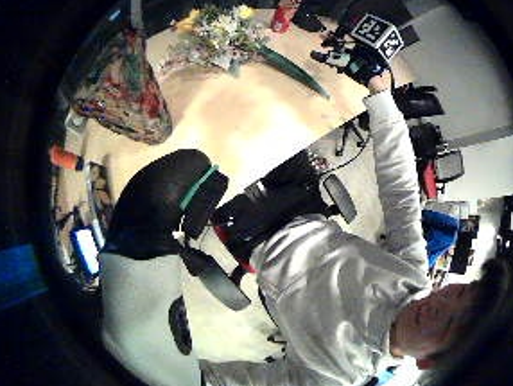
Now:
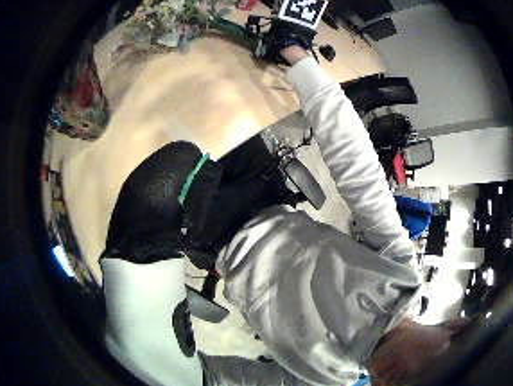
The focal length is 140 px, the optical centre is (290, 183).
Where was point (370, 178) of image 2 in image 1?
moved
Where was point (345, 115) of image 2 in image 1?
moved
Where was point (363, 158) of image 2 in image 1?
moved
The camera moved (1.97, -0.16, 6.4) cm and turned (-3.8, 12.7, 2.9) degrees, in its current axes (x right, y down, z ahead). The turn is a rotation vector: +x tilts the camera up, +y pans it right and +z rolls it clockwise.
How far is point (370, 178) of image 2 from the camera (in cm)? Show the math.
Match in image 1: it moved, so can't triangulate
Depth by eye ≈ 25.3 cm
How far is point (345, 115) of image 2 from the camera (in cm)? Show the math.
Match in image 1: it moved, so can't triangulate
Depth by eye ≈ 24.1 cm
